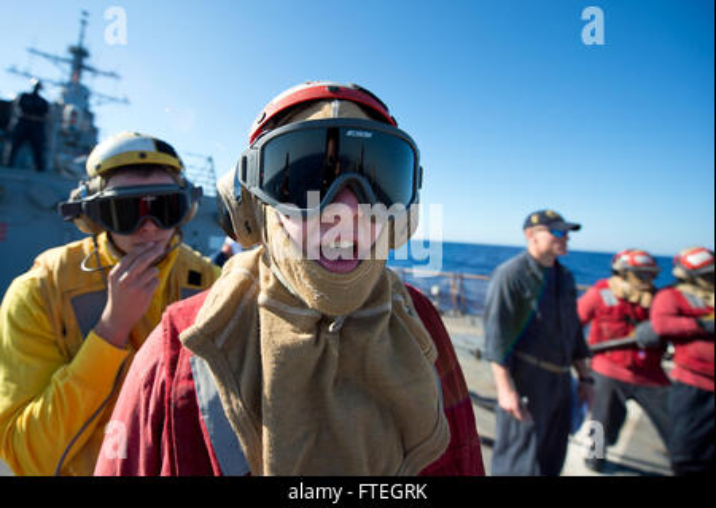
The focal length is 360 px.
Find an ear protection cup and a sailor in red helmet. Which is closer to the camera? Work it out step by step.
Ear protection cup: pixel (237, 211), depth ≈ 47.8 cm
Sailor in red helmet: pixel (306, 320), depth ≈ 40.6 cm
Compare the depths: 40.6 < 47.8
Closer to the camera: sailor in red helmet
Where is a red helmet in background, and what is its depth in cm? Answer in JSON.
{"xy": [634, 261], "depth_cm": 163.3}
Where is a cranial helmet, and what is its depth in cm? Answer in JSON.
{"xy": [277, 120], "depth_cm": 44.9}
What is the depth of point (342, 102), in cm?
43.3
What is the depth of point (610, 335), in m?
1.634
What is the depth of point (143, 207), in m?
0.622
